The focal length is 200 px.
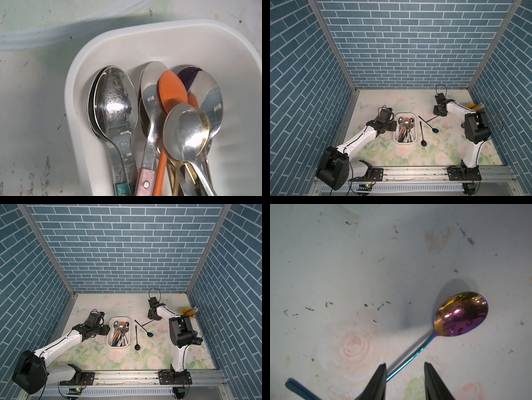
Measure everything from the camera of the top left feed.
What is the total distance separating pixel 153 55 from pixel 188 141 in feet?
0.259

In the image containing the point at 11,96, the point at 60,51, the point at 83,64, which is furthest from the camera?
the point at 60,51

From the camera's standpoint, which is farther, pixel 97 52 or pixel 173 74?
pixel 173 74

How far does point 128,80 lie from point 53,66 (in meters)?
0.076

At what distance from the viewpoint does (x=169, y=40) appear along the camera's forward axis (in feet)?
0.656

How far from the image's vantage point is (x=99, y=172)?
0.611 ft

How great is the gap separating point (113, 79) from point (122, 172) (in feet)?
0.261

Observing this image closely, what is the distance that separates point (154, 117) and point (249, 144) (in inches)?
3.74

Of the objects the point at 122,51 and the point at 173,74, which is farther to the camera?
the point at 173,74

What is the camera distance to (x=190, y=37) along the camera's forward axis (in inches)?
8.19

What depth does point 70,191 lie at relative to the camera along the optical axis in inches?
6.82

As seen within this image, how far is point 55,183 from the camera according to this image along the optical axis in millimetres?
171

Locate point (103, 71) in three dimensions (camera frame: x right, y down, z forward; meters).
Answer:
(-0.026, -0.021, 0.184)

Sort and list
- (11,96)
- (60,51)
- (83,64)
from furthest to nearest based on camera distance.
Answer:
1. (60,51)
2. (11,96)
3. (83,64)

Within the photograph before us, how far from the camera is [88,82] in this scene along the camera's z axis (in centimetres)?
18.4

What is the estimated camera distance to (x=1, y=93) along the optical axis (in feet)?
0.571

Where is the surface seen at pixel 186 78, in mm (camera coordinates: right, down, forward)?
(50, -16, 217)

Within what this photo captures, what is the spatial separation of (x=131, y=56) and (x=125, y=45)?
1.4 cm

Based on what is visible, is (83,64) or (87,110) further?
(87,110)

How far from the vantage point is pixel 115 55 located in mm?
181

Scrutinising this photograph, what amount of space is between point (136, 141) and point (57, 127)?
7.6cm

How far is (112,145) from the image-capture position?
0.183 meters
